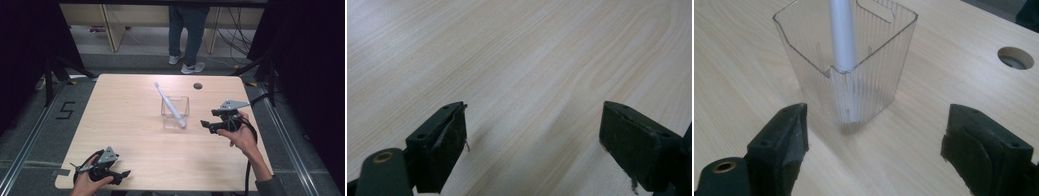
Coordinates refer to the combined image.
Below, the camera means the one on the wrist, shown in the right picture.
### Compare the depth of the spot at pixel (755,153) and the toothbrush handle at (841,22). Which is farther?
The toothbrush handle at (841,22).

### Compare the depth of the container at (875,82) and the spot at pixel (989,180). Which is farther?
The container at (875,82).

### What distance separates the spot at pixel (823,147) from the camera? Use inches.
9.8 inches.

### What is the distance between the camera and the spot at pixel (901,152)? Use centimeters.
24.9 centimeters.

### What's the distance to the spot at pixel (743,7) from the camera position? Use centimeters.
41.3 centimeters.

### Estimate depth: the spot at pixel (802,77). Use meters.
0.255 meters.

